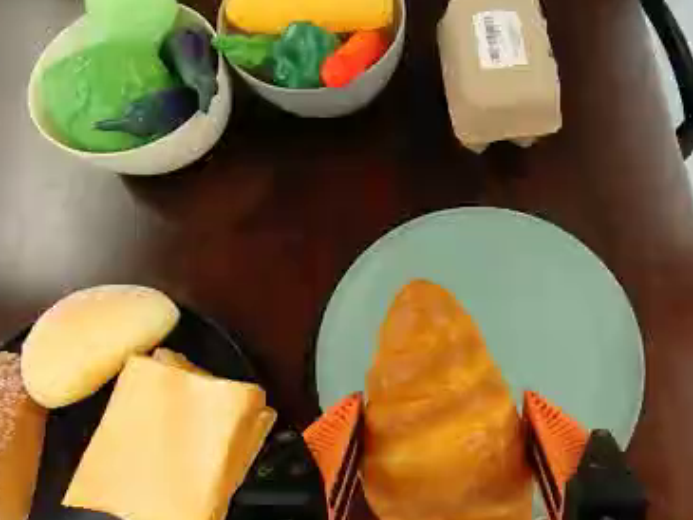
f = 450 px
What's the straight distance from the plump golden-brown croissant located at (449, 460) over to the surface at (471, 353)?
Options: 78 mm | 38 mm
38 mm
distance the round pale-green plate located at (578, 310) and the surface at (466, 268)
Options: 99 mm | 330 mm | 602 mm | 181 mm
99 mm
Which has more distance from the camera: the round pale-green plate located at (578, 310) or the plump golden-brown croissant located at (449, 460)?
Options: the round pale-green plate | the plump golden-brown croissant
the round pale-green plate
